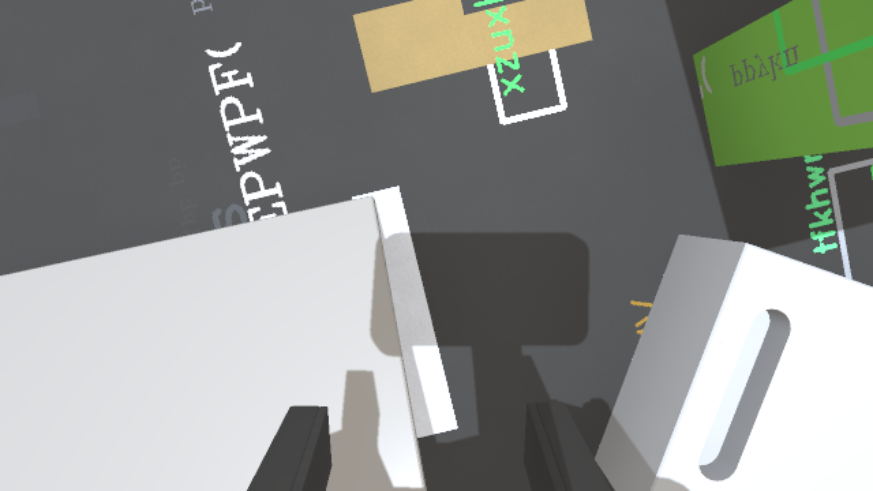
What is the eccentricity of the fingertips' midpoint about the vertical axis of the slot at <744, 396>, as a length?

8.1 cm

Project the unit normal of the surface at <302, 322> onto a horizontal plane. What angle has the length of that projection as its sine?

26°

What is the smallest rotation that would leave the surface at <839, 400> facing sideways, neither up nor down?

90°

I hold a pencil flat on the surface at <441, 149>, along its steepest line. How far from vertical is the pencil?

90°

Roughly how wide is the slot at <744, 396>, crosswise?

1.0 cm

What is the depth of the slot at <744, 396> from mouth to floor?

0.8 cm

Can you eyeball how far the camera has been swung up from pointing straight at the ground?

5°

